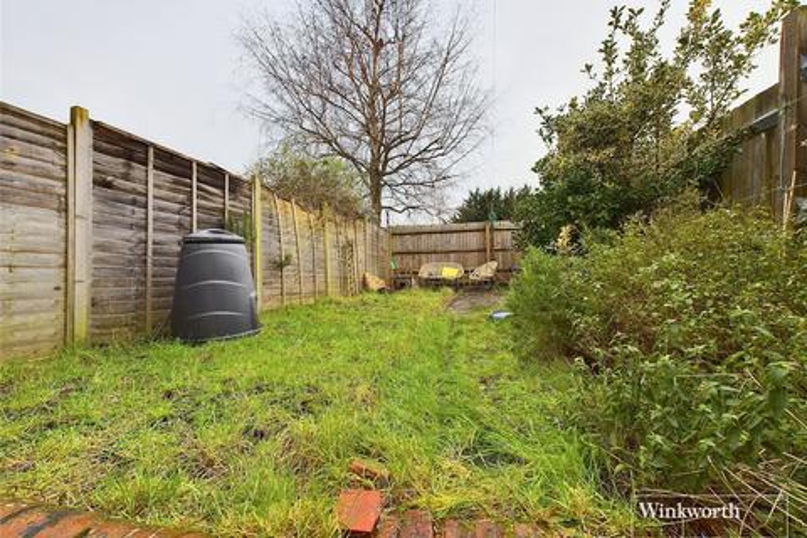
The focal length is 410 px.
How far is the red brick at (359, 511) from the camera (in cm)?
112.7
